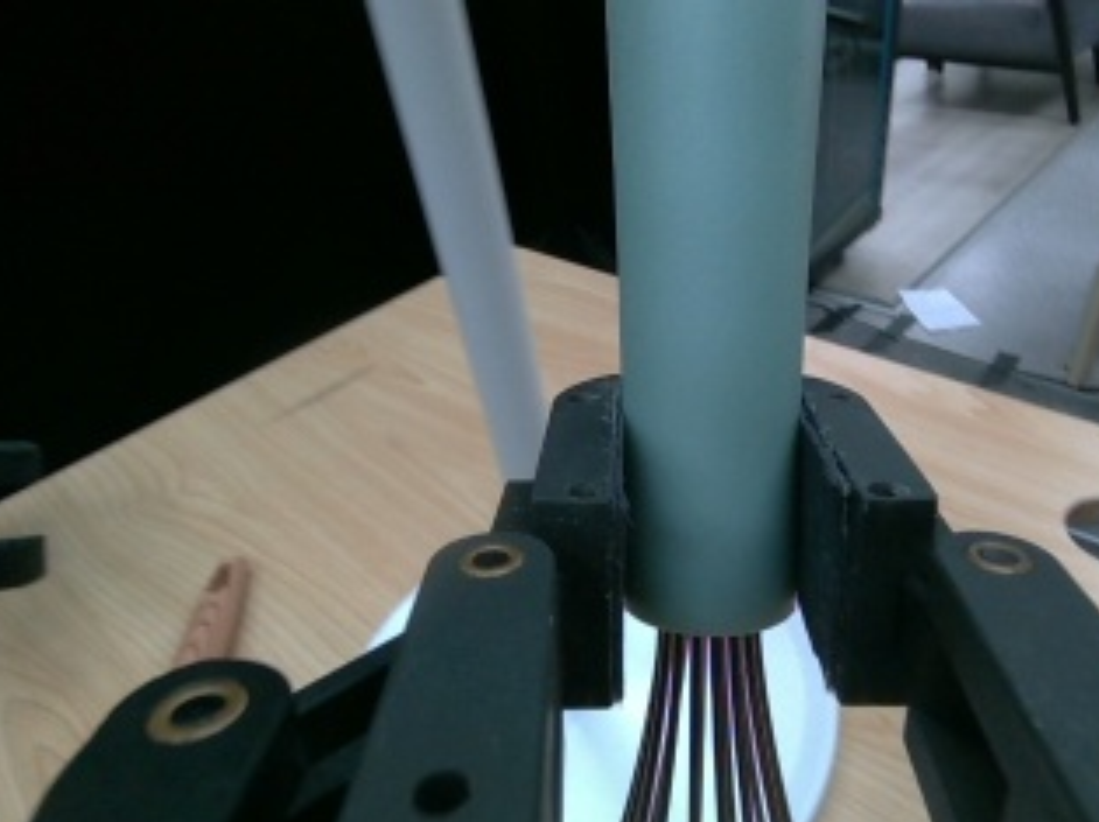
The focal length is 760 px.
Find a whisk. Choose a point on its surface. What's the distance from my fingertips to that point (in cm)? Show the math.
Where the fingertips would meet: pixel (719, 463), depth ≈ 11.2 cm
Whisk: pixel (715, 316), depth ≈ 8.5 cm
Forward = object depth - fingertip depth = 8.5 - 11.2 = -2.7 cm
Right of the fingertips ≈ -0.3 cm
Down from the fingertips ≈ -1.8 cm
Distance = √(forward² + right² + down²) = √((-2.7)² + (-0.3)² + (-1.8)²) = 3.3 cm
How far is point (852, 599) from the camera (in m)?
0.08
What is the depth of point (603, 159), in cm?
151.6
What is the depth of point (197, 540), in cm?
42.8
